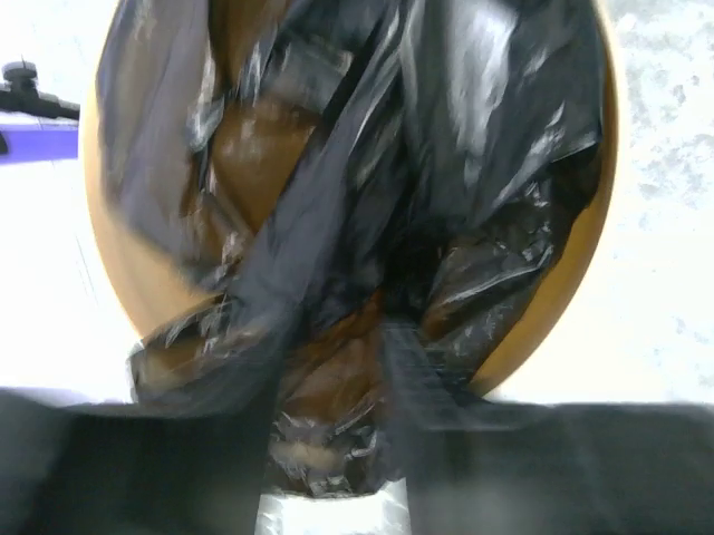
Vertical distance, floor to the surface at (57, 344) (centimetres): 5.0
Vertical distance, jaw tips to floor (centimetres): 26.6
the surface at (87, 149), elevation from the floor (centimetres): 24.5
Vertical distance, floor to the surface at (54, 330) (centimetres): 4.8
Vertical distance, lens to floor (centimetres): 39.9
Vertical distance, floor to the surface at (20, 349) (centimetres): 9.1
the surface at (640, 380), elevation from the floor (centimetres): 0.0
